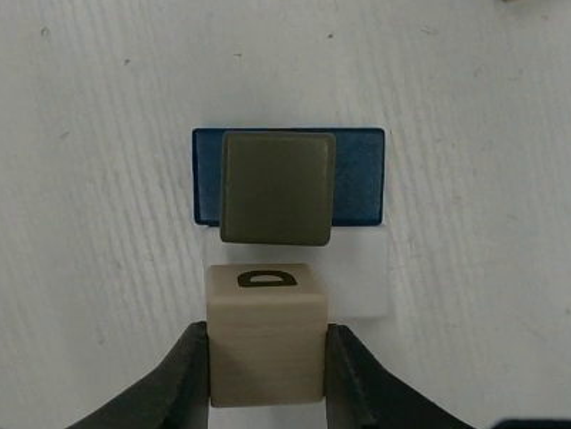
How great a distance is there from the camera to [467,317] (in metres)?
0.19

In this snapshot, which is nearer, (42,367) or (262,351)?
(262,351)

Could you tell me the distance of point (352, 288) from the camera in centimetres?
17.7

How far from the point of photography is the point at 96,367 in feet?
0.63

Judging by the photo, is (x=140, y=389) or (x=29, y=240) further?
(x=29, y=240)

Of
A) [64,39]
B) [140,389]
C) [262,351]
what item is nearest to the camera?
[140,389]

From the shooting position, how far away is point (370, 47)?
0.18 metres

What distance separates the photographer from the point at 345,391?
0.305ft

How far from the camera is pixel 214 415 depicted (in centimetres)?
10.8

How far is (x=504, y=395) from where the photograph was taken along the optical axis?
0.20m

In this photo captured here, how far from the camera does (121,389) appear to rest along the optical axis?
0.19m

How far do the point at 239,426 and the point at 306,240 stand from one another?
8.8cm

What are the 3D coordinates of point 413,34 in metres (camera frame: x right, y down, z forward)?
(0.041, -0.057, 0.182)

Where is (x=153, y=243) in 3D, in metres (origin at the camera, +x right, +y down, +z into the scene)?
(-0.045, 0.010, 0.188)

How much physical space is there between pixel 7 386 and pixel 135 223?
0.251 feet

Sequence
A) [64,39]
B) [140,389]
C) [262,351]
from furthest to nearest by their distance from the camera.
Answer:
[64,39], [262,351], [140,389]

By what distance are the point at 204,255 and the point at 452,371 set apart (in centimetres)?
9.5

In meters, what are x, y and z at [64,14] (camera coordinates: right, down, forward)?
(-0.070, -0.063, 0.181)

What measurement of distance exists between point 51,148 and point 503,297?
16.0 cm

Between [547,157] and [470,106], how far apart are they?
31 mm

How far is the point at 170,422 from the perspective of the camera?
80mm

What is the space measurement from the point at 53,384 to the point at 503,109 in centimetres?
18.0

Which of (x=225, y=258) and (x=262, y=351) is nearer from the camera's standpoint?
(x=262, y=351)
